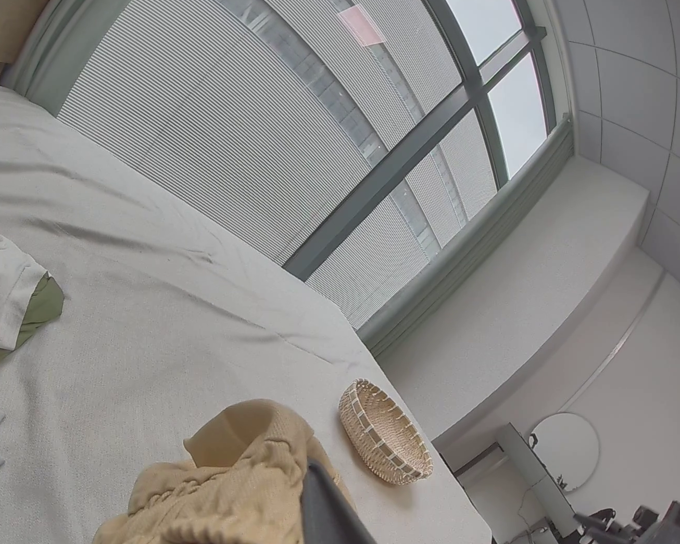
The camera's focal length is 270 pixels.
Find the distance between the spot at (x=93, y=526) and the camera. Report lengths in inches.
About 3.4 in.
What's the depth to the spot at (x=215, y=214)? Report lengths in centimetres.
The depth is 116.8 cm.
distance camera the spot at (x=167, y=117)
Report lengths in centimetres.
Its depth is about 86.6 cm.
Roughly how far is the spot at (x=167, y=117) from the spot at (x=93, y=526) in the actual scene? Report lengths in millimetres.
1225 mm
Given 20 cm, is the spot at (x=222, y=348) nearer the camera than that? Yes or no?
no
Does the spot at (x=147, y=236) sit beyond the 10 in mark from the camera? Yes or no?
yes
